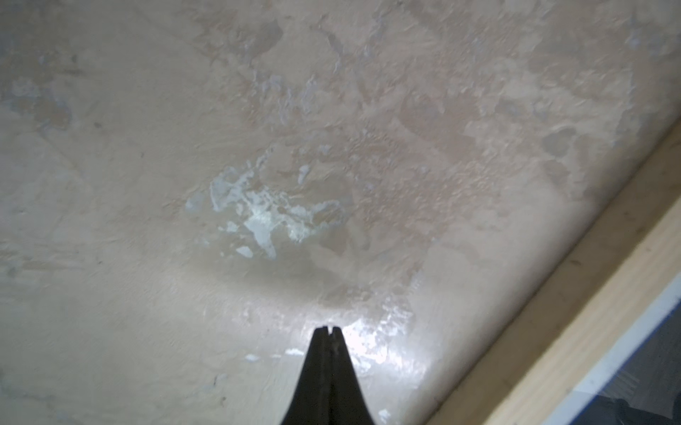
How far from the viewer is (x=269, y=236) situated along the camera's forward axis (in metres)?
0.119

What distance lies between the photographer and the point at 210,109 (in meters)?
0.114

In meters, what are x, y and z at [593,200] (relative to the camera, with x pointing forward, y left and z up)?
(0.112, -0.125, 0.002)

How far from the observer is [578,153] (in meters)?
0.110

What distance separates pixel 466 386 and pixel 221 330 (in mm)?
128

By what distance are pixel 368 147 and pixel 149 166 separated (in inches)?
4.21

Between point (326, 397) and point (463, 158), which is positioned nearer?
point (326, 397)

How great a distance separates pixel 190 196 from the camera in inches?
4.65

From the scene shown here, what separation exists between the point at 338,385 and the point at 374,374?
72mm

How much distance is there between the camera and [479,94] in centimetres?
10.9

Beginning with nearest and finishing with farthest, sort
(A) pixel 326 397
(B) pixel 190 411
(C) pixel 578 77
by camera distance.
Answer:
(A) pixel 326 397, (C) pixel 578 77, (B) pixel 190 411

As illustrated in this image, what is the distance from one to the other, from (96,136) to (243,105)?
0.075 meters

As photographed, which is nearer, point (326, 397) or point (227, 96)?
point (326, 397)

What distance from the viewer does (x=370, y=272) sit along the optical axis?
0.119m

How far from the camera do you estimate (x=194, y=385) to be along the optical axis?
12.8cm

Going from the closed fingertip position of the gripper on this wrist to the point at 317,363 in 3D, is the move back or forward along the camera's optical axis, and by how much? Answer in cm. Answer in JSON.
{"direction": "back", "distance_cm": 2.1}

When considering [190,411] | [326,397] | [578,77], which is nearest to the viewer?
[326,397]

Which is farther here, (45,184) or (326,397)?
(45,184)

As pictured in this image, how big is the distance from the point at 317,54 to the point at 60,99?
0.415 feet

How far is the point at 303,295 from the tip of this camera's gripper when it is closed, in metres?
0.031

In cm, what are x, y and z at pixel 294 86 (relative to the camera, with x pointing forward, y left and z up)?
(11.1, 1.6, 5.2)

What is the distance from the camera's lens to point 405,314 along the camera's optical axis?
120mm

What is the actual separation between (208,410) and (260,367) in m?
0.038

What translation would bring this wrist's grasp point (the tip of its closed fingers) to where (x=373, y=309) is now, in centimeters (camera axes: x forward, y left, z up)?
(2.6, -2.3, 0.2)

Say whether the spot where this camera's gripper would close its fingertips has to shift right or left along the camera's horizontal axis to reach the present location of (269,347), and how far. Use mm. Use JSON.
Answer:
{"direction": "left", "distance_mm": 30}

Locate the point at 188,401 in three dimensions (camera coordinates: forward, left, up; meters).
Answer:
(0.129, 0.076, -0.100)

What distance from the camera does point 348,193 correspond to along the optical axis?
0.115m
